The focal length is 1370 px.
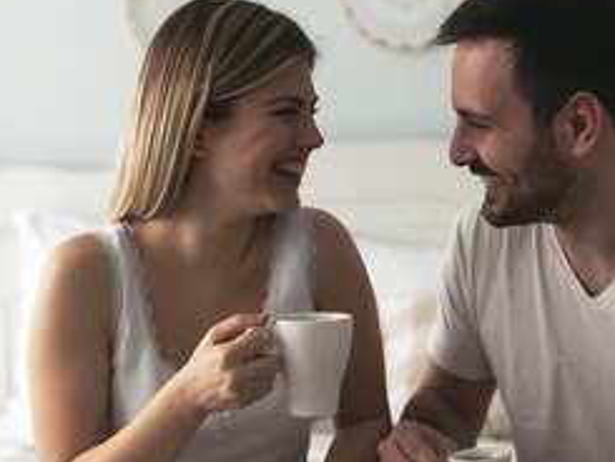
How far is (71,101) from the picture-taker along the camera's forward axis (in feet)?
10.8

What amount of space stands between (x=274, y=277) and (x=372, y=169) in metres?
1.62

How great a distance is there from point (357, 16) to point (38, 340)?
193 cm

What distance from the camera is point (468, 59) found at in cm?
150

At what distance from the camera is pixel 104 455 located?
4.49 ft

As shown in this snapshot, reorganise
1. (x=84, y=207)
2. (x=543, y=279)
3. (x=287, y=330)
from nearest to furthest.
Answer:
(x=287, y=330) < (x=543, y=279) < (x=84, y=207)

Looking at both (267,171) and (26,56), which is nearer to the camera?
(267,171)

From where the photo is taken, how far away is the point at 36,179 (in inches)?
127

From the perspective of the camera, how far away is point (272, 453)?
1520 millimetres

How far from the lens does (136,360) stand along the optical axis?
1493 millimetres

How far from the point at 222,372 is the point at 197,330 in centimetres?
25

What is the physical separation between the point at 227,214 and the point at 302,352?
12.4 inches

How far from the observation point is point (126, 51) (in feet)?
10.8

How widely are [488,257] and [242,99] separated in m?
0.34

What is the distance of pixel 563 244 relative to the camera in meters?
1.54

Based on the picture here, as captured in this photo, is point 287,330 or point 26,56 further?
point 26,56

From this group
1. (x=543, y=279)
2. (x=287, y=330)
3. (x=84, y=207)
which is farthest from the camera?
(x=84, y=207)

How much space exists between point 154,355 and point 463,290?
375 millimetres

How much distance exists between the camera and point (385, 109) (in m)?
3.26

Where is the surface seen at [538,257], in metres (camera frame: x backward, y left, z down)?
(-1.54, -0.26, 0.03)

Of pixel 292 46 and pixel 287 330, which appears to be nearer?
pixel 287 330

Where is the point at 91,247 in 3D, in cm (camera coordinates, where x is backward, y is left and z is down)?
(-152, 24, 2)

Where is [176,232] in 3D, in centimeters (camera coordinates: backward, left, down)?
(-158, 15, 0)
